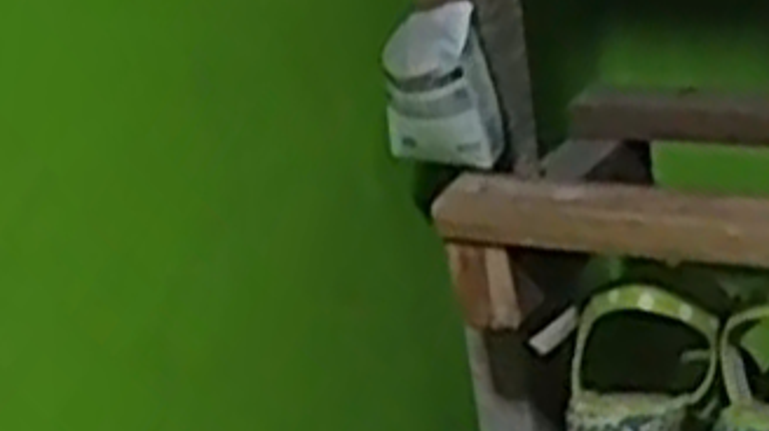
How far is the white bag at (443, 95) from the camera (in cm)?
85.9
